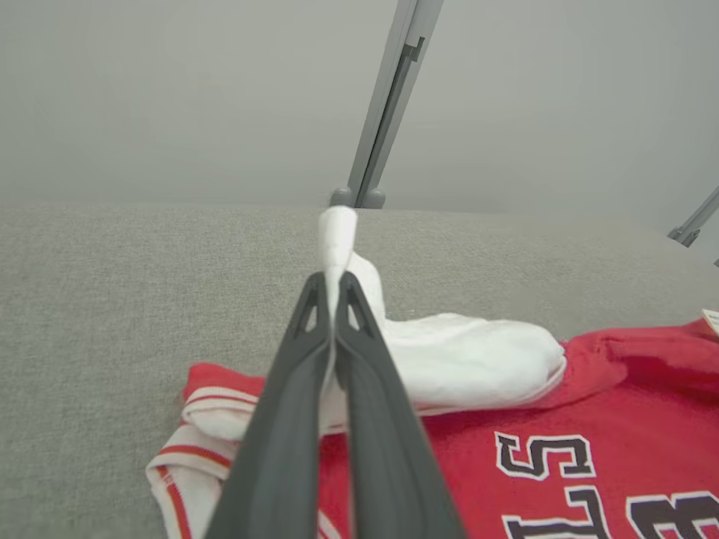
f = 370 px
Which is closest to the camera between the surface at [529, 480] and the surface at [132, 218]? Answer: the surface at [529, 480]
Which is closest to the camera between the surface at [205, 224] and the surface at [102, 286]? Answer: the surface at [102, 286]
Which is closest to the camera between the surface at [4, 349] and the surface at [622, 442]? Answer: the surface at [4, 349]
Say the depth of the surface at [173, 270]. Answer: 9.4 inches
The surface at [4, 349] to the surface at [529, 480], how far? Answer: 10.5 inches
